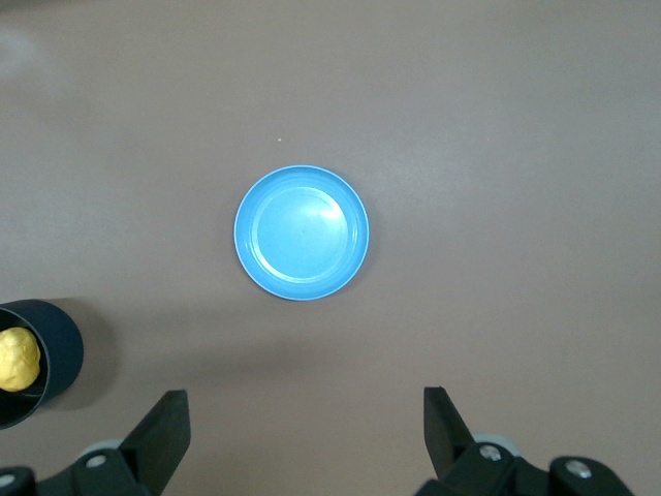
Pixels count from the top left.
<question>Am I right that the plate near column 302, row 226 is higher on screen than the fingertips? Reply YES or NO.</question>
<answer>YES</answer>
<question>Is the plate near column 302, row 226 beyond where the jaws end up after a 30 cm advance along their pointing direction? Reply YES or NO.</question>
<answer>YES</answer>
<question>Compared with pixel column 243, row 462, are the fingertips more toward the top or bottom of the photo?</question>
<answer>Top</answer>
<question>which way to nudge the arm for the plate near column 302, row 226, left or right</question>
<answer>Left</answer>
